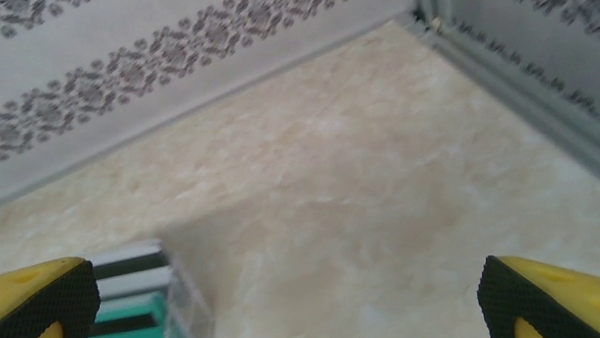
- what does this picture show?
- A blurry wrist-cam view of a beige marbled surface bordered by white panels with a dark floral pattern, with a green and white item at the lower left between yellow and black gripper fingers.
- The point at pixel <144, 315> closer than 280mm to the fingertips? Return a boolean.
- true
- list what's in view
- gripper fingers, a green and white striped item with a clear side, beige marbled surface, patterned panels
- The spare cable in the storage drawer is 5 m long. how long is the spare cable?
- The spare cable is 5 m long.
